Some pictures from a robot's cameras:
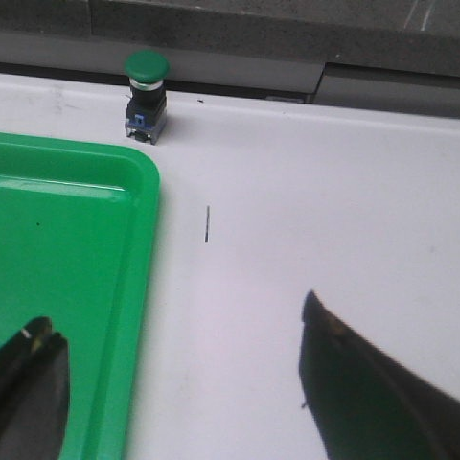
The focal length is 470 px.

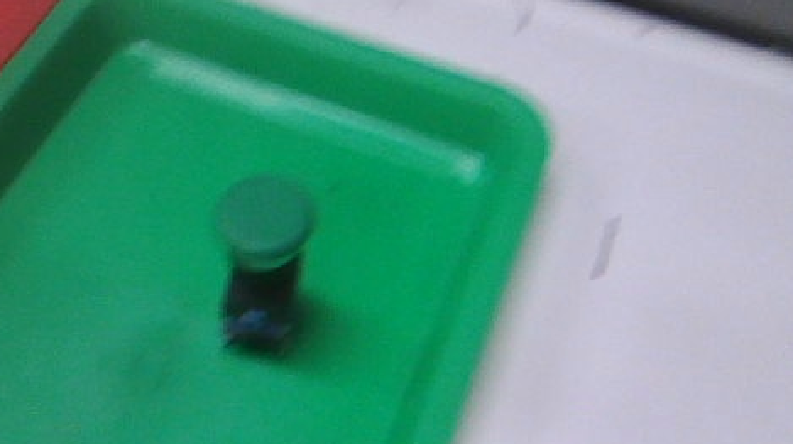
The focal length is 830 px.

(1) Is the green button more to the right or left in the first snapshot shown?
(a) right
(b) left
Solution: b
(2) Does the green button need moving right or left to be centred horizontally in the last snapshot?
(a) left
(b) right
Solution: b
